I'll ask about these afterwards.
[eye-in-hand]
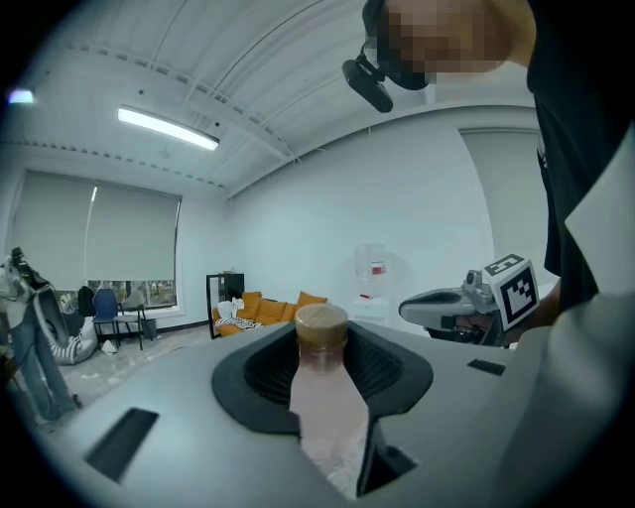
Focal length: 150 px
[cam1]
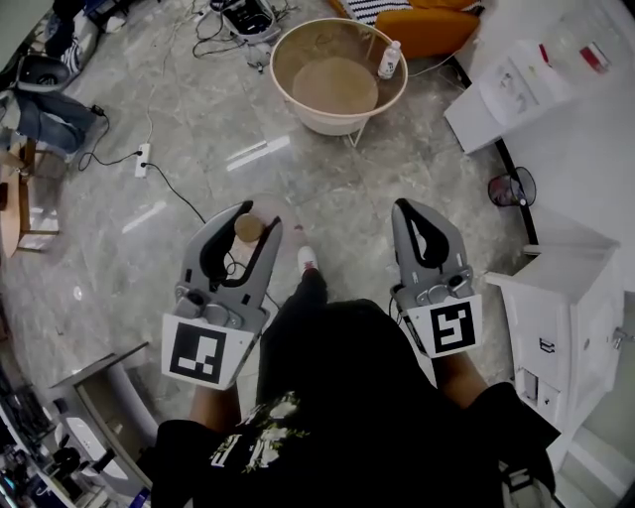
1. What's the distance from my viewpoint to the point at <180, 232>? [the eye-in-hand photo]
about 238 cm
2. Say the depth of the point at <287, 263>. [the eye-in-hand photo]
about 215 cm
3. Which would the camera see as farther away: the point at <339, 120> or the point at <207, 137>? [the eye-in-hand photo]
the point at <339, 120>
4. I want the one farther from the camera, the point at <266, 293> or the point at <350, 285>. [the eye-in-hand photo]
the point at <266, 293>
